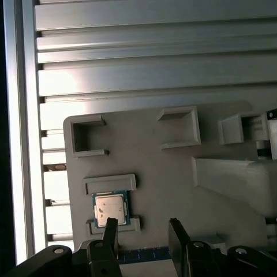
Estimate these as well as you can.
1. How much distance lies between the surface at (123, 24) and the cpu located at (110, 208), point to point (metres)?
Roughly 0.214 m
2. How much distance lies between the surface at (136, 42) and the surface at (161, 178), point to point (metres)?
Roughly 0.163 m
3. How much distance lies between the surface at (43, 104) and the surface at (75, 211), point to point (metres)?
Roughly 0.129 m
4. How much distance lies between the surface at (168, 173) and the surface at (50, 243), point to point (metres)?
Roughly 0.157 m
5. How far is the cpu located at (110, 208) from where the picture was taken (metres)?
Roughly 0.240 m
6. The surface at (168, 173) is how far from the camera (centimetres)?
Roughly 26.0 cm
